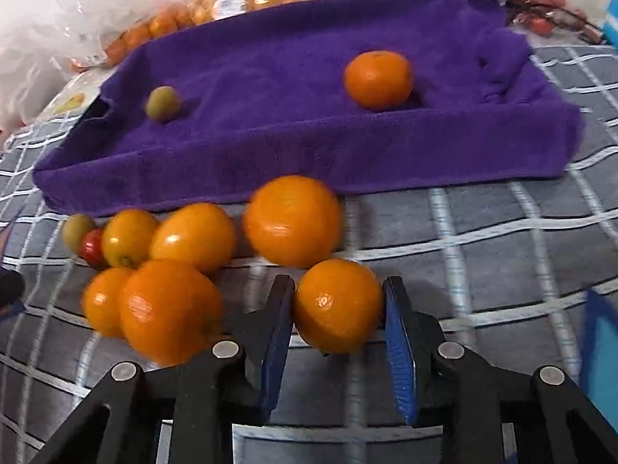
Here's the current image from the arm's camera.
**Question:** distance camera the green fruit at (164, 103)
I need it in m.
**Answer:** 0.223m

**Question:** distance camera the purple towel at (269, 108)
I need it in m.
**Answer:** 0.220m

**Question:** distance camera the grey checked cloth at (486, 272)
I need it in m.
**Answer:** 0.127m

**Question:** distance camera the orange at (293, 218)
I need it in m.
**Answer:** 0.131m

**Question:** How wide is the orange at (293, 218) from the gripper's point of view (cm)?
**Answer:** 4.2cm

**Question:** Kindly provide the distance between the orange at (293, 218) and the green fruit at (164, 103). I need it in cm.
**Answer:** 16.6cm

